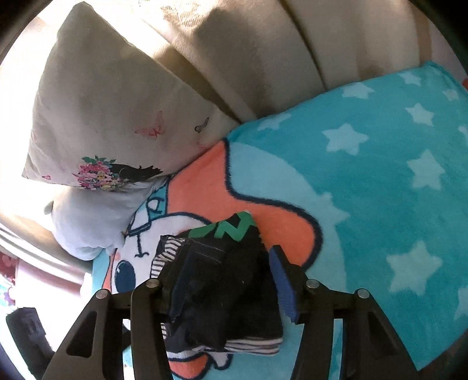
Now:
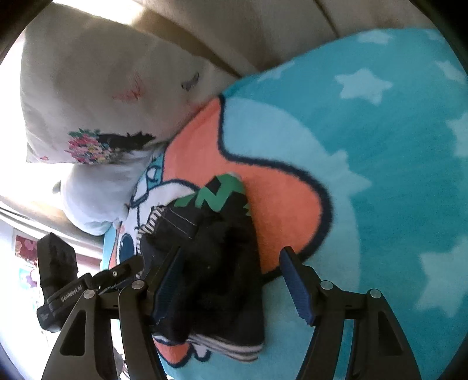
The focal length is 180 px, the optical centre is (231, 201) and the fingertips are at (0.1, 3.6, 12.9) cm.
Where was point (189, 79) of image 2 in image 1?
[202, 123]
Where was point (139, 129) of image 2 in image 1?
[151, 164]
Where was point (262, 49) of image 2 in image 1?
[260, 97]
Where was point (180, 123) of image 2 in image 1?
[185, 160]
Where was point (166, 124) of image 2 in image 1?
[175, 161]
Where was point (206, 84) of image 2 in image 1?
[213, 128]
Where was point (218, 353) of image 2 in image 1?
[244, 353]
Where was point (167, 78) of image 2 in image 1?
[185, 120]
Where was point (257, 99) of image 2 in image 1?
[259, 147]
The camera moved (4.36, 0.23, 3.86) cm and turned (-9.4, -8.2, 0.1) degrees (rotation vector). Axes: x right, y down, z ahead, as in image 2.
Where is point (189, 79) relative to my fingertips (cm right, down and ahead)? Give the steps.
Same point in image 1: (202, 123)
Lens distortion: too large to triangulate
Estimated depth ≈ 18.7 cm
Right of the camera ≈ -5.3 cm
Down from the camera ≈ -15.5 cm
From the fingertips = (right, down, depth) − fingertips = (-5.3, -15.5, 18.7) − (0.1, 3.6, 12.9) = (-5.4, -19.1, 5.8) cm
Would the fingertips close on that exact spot? no
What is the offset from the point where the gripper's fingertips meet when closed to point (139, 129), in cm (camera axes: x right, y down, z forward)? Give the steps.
Same point in image 1: (151, 164)
Lens distortion: too large to triangulate
Estimated depth ≈ 21.5 cm
Right of the camera ≈ -12.9 cm
Down from the camera ≈ -10.1 cm
From the fingertips = (right, down, depth) − fingertips = (-12.9, -10.1, 21.5) − (0.1, 3.6, 12.9) = (-13.0, -13.7, 8.6) cm
Would the fingertips close on that exact spot? no
